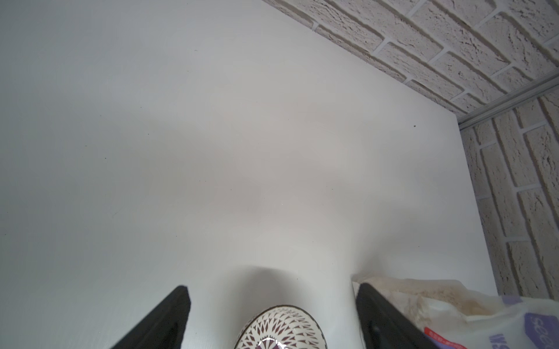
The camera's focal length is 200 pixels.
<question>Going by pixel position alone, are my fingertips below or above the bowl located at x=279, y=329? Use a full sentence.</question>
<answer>In the photo, the fingertips are above the bowl located at x=279, y=329.</answer>
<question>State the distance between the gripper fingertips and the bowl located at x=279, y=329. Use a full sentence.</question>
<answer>The gap between the jaw tips and the bowl located at x=279, y=329 is about 18.3 cm.</answer>
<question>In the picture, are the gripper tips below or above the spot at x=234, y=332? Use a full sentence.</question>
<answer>The gripper tips appear above the spot at x=234, y=332 in the picture.</answer>
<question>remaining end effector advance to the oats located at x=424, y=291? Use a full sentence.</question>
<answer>Moving straight along its axis, the tool tip reaches the level of the oats located at x=424, y=291 after 9.4 cm.</answer>
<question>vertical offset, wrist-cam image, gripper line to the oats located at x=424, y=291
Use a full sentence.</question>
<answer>On the wrist cam picture, the oats located at x=424, y=291 are away from where the fingers aim, vertically, by 13.8 cm down.</answer>
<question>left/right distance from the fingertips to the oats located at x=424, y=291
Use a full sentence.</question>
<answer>The side offset from the fingertips to the oats located at x=424, y=291 works out to 18.4 cm to the right.</answer>
